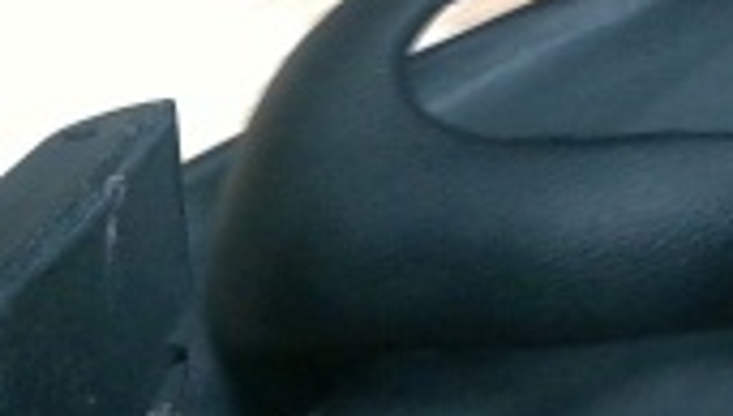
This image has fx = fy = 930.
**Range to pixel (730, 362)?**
14.4 cm

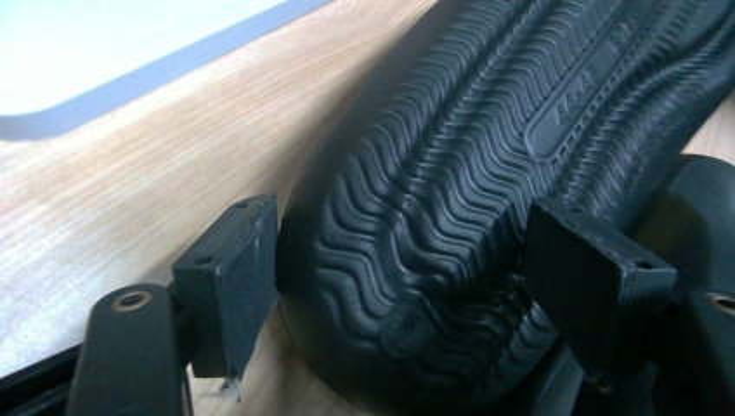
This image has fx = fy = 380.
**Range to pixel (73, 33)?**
12.7 cm

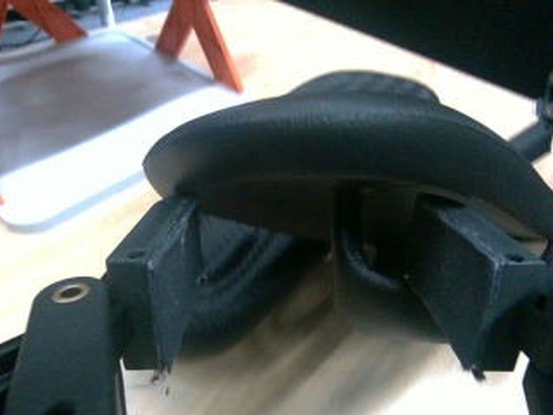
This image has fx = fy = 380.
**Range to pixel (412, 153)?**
7.9 cm

